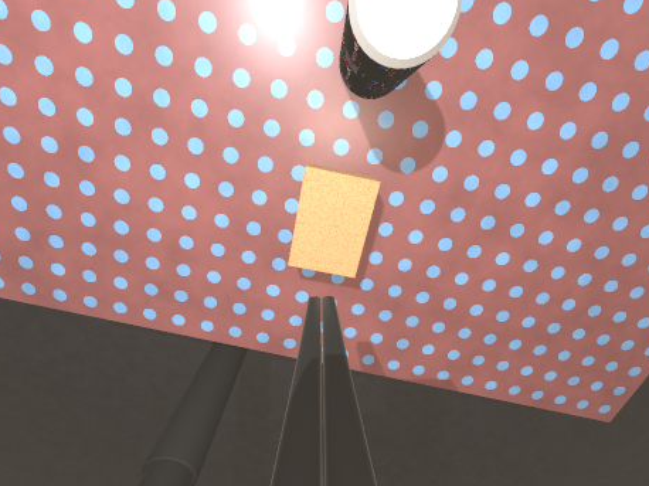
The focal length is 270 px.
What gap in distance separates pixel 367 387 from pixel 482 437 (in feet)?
2.23

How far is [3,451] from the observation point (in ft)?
4.64

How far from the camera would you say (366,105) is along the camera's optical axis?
0.28 metres

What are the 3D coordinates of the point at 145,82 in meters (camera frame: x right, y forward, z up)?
(-0.182, 0.271, 0.163)

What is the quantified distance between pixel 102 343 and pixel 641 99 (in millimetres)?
1682

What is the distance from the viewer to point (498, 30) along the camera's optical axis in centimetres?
25.4

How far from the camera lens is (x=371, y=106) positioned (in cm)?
27.7

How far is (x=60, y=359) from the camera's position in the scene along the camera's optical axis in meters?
1.21

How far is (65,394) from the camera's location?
128.2 centimetres

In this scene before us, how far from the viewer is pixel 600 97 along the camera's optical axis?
0.27 metres

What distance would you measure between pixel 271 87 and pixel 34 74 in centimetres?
23.8

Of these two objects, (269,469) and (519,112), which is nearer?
(519,112)

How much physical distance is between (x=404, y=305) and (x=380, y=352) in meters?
0.08

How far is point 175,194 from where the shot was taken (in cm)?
31.0

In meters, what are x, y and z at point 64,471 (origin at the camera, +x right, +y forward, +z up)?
(-1.384, 1.466, -1.214)
